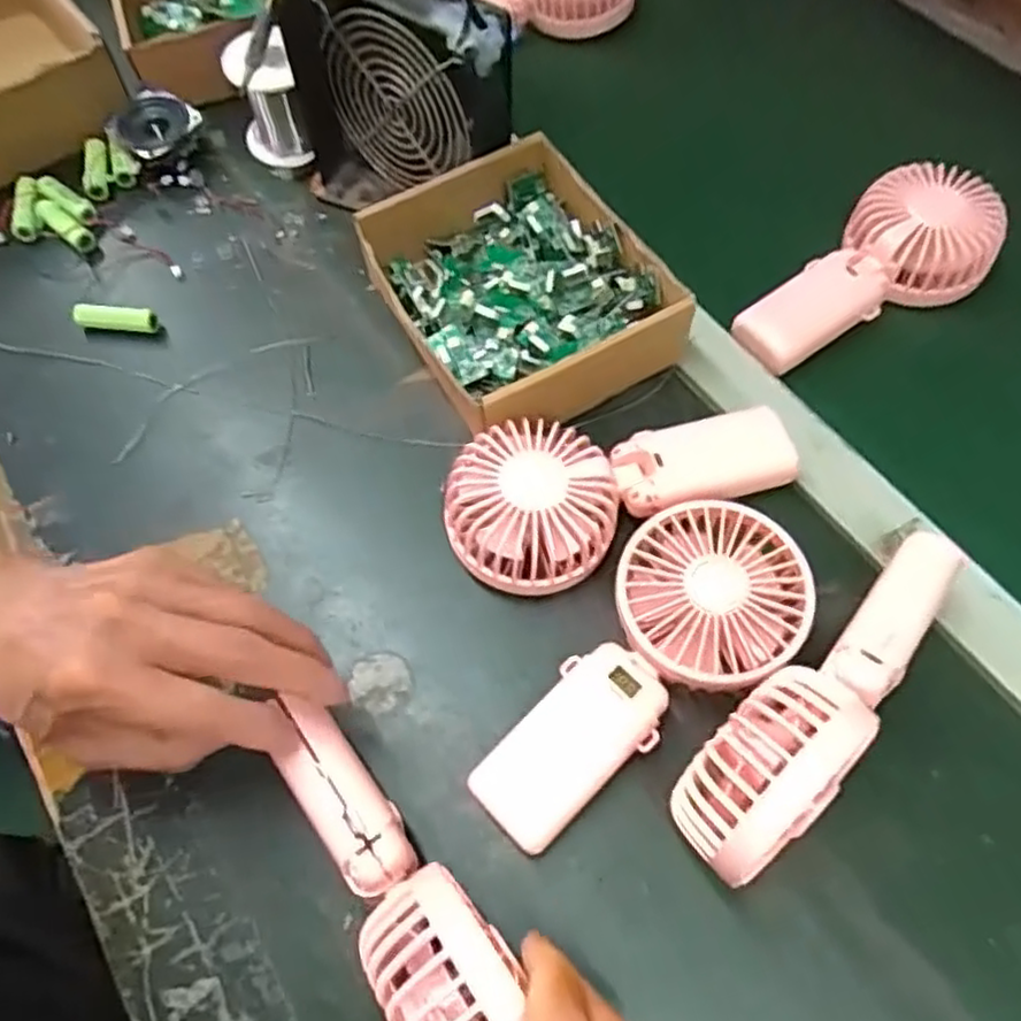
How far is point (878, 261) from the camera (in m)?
0.479
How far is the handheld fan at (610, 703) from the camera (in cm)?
36.9
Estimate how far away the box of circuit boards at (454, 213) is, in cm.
47.7
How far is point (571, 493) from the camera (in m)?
0.397
